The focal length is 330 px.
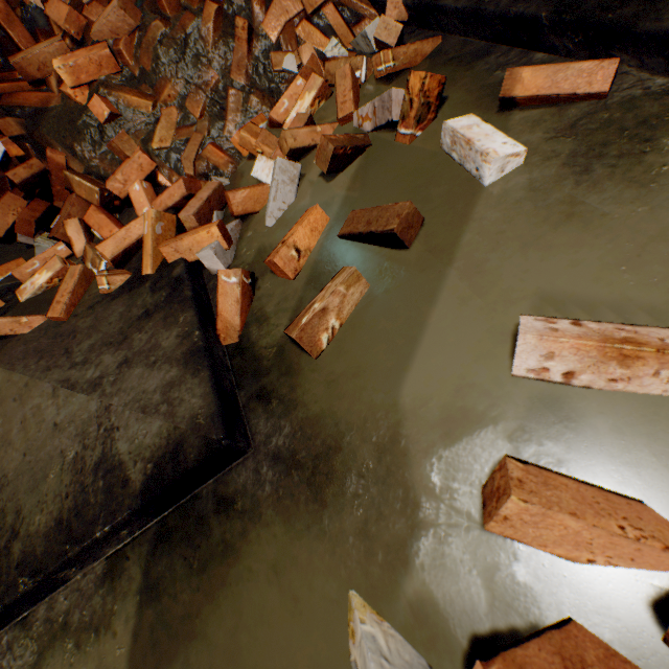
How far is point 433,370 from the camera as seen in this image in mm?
912

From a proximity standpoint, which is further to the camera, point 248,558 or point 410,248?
point 410,248

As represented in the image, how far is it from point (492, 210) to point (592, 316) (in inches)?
17.6

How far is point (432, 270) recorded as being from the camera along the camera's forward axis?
1058mm

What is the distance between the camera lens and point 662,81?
980 mm

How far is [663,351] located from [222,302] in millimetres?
1321

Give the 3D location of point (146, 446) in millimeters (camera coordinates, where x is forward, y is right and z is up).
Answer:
(1110, -623, -373)

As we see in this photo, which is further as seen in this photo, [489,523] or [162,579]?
[162,579]

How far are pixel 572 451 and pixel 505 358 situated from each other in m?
0.24

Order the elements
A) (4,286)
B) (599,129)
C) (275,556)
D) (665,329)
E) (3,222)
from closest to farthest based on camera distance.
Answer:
(665,329), (275,556), (599,129), (4,286), (3,222)

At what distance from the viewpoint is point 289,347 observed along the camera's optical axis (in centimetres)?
120

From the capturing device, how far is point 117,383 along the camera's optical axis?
133 centimetres

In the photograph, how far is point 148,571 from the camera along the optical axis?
105 centimetres

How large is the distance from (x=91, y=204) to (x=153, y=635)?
2.36 metres

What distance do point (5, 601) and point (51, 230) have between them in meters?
1.93

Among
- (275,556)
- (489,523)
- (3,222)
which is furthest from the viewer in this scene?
(3,222)

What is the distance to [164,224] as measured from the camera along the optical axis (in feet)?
5.49

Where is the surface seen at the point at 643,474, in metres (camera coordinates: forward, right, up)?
(0.63, 0.58, -0.26)

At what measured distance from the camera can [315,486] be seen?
36.3 inches

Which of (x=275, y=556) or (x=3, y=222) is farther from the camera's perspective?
(x=3, y=222)

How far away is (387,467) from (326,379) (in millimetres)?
326

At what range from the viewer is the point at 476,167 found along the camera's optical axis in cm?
112

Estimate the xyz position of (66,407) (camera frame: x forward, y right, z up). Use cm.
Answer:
(138, -110, -30)
